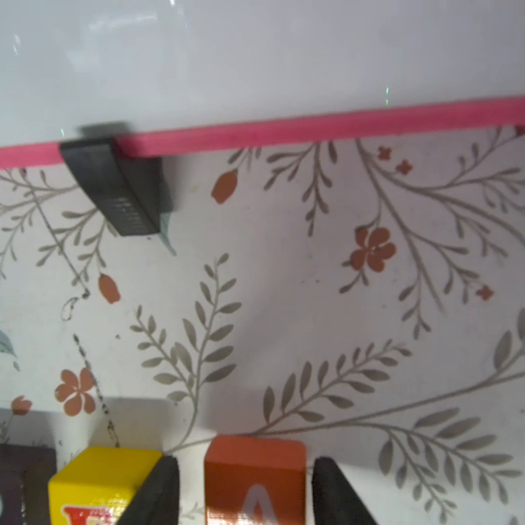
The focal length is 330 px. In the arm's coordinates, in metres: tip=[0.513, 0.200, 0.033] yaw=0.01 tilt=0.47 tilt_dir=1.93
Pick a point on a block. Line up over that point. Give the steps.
Block: at (254, 471)
Spot straight below the gripper: (247, 480)
Gap right in the image ≈ 0.003 m
Gap up in the image ≈ 0.004 m
Image right, in the arm's axes = (cos(yaw), sin(yaw)) = (cos(0.01), sin(0.01)) = (1.000, 0.010)
Image up, in the arm's axes = (-sin(yaw), cos(yaw)) = (-0.010, 1.000)
Move = gap right × image right + gap up × image up = 0.003 × (1.000, 0.010) + 0.004 × (-0.010, 1.000) = (0.003, 0.004) m
Target = tip + move = (0.513, 0.200) + (0.003, 0.004) = (0.516, 0.204) m
Length of the move = √(0.003² + 0.004²) = 0.005 m
Already lined up (within 0.02 m)? 0.005 < 0.02, so yes
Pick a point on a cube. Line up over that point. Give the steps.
Cube: at (93, 487)
Spot straight below the gripper: (247, 480)
Gap right in the image ≈ -0.044 m
Gap up in the image ≈ -0.003 m
Image right, in the arm's axes = (cos(yaw), sin(yaw)) = (cos(0.01), sin(0.01)) = (1.000, 0.010)
Image up, in the arm's axes = (-sin(yaw), cos(yaw)) = (-0.010, 1.000)
Move = gap right × image right + gap up × image up = -0.044 × (1.000, 0.010) + (-0.003) × (-0.010, 1.000) = (-0.044, -0.003) m
Target = tip + move = (0.513, 0.200) + (-0.044, -0.003) = (0.469, 0.197) m
Length of the move = √((-0.044)² + (-0.003)²) = 0.044 m
Already lined up (within 0.02 m)? 0.044 ≥ 0.02, so no
